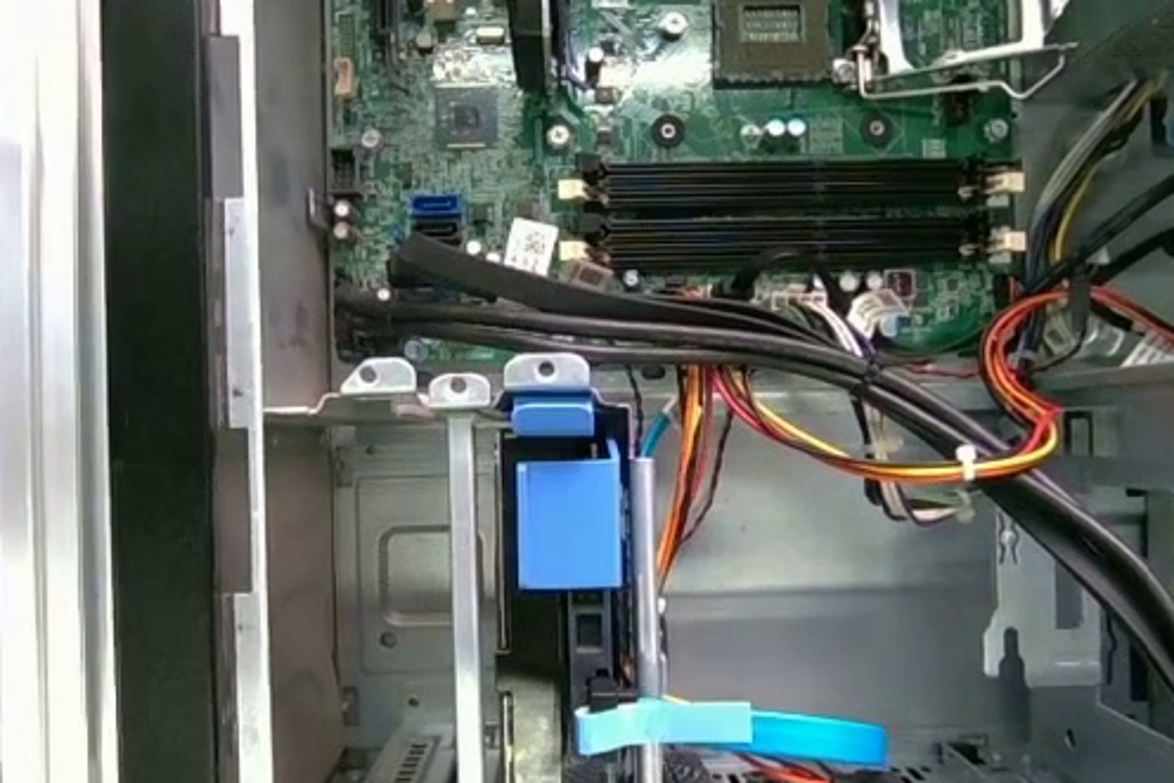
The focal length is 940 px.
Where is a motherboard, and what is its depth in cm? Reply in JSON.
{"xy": [592, 83], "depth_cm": 33.1}
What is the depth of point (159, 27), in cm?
17.4
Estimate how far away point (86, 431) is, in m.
0.346
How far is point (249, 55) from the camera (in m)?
0.182
